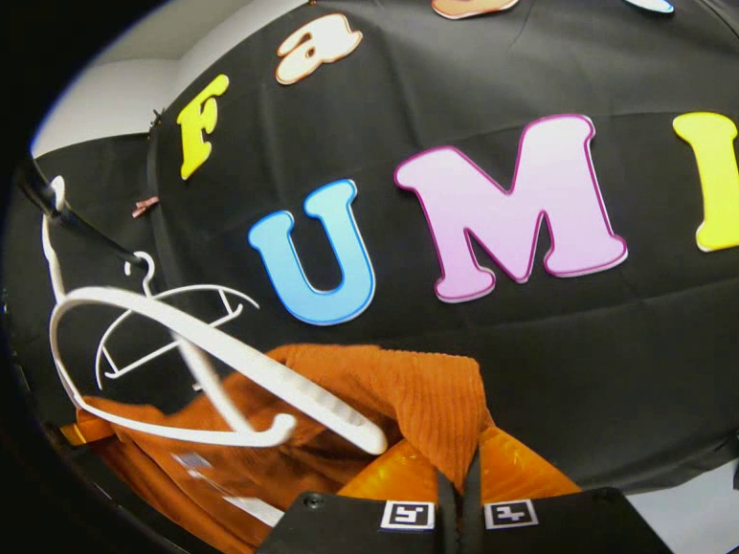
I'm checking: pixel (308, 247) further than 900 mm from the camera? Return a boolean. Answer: false
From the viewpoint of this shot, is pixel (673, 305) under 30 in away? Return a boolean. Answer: true
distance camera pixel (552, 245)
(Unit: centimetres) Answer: approximately 42.1 cm
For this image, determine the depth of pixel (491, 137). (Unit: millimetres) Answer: approximately 431 mm
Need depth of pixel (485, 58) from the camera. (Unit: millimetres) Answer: approximately 402 mm
